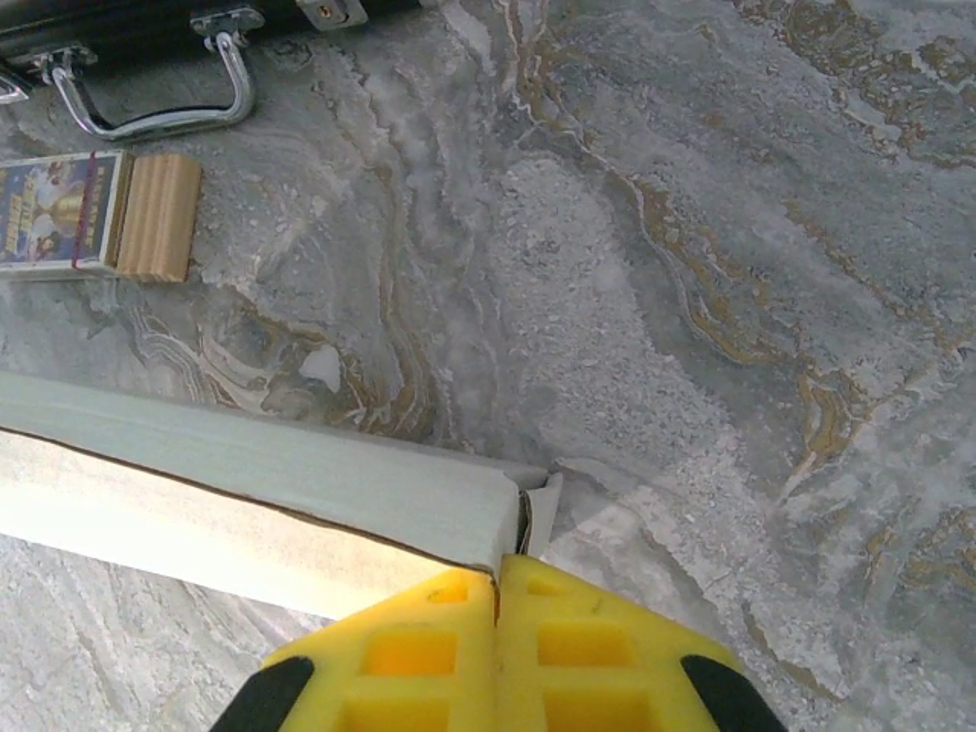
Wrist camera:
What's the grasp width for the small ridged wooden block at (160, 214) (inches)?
around 1.3in
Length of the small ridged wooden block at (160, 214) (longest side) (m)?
around 0.062m
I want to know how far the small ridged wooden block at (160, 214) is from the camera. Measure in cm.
around 27.9cm
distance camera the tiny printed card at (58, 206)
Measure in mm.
around 292mm
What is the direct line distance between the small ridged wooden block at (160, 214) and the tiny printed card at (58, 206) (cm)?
around 5.9cm
